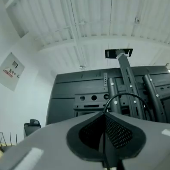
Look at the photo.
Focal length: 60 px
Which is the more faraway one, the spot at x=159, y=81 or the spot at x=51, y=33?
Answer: spot at x=51, y=33
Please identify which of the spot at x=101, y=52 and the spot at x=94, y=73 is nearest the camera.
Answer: spot at x=94, y=73
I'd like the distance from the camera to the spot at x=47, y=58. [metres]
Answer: 2.01
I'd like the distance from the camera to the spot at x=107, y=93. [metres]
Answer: 0.33
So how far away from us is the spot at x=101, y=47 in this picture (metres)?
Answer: 1.52
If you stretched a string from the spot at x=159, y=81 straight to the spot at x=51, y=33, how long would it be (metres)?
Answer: 2.07
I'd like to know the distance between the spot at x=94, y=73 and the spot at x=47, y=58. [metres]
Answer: 2.12
